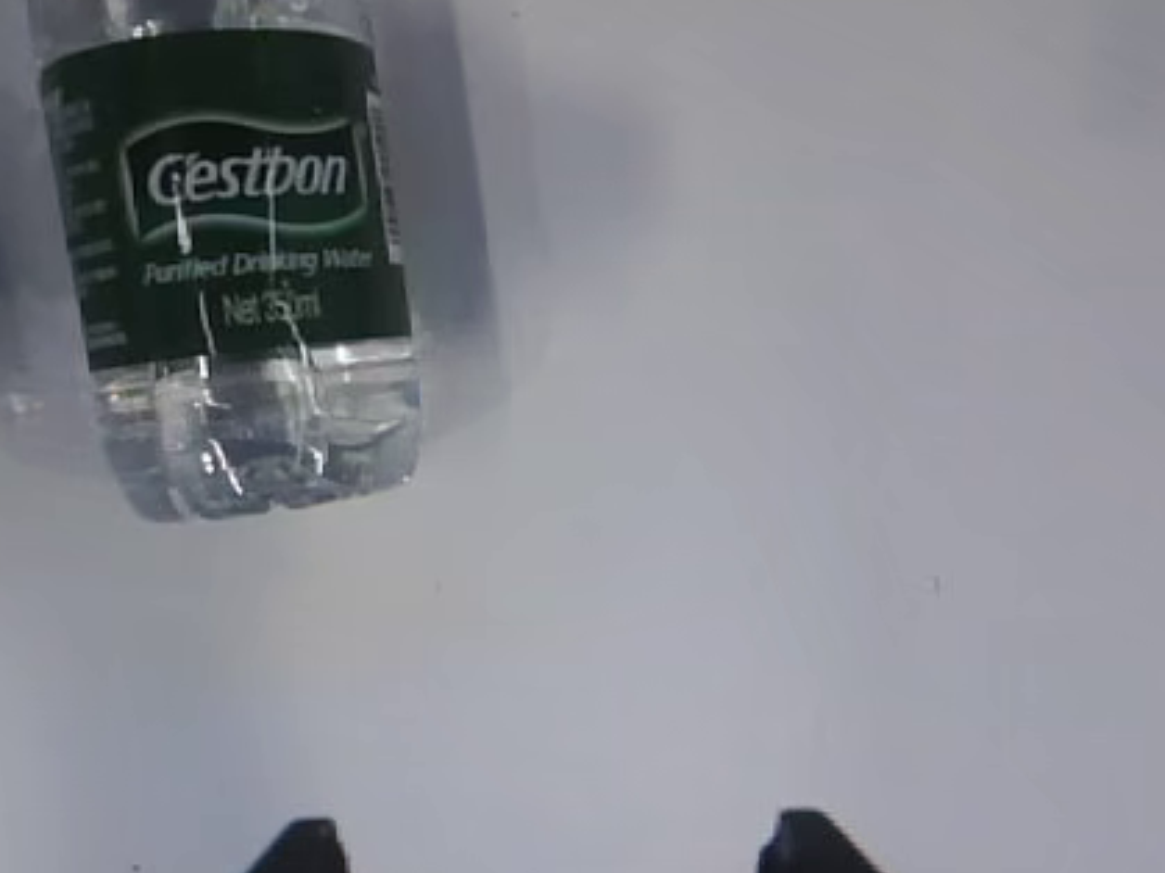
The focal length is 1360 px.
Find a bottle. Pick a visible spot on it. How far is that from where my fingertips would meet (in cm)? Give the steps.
Where the fingertips would meet: at (548, 853), depth ~ 12.1 cm
Bottle: at (212, 107), depth ~ 23.2 cm
Ahead = object depth - fingertip depth = 23.2 - 12.1 = 11.1 cm
Right of the fingertips ~ -5.8 cm
Down from the fingertips ~ -10.3 cm
Straight-line distance = sqrt(ahead**2 + right**2 + down**2) = sqrt(11.1**2 + (-5.8)**2 + (-10.3)**2) = 16.2 cm
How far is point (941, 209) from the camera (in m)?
0.297
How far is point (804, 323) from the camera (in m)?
0.299
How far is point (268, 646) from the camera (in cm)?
30.5
